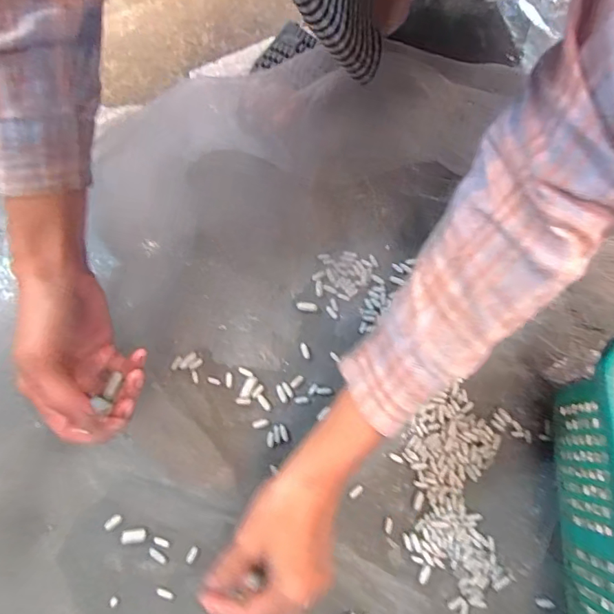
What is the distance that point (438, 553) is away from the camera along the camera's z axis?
37.6 centimetres

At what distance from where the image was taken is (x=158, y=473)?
0.389 meters

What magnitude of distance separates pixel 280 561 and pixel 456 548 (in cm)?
16.3

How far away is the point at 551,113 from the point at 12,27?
0.956 ft

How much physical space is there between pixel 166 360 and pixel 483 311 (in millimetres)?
274

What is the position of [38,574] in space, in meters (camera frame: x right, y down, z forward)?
(-0.210, 0.210, 0.366)

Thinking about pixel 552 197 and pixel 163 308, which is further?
pixel 163 308

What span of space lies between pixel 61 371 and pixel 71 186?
0.398 ft

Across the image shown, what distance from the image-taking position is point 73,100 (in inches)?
11.73

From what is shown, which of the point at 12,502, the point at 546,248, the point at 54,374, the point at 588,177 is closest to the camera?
the point at 588,177

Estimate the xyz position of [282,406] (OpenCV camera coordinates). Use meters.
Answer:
(-0.021, 0.087, 0.409)

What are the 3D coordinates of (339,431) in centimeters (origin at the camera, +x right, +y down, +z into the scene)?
(2.1, 7.8, 29.4)

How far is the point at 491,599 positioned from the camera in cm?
36.8

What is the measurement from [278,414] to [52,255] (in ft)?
0.709

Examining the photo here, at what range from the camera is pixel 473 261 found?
25.2 centimetres

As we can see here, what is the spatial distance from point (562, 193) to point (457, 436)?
9.69 inches

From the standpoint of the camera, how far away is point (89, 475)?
38.2 cm

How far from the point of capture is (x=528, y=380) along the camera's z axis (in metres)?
0.412

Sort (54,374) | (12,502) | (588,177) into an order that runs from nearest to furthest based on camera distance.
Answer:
(588,177) → (54,374) → (12,502)

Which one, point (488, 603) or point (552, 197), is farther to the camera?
point (488, 603)

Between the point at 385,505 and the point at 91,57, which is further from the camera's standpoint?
the point at 385,505

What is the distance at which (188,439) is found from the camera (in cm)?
39.7

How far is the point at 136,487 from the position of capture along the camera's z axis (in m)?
0.387
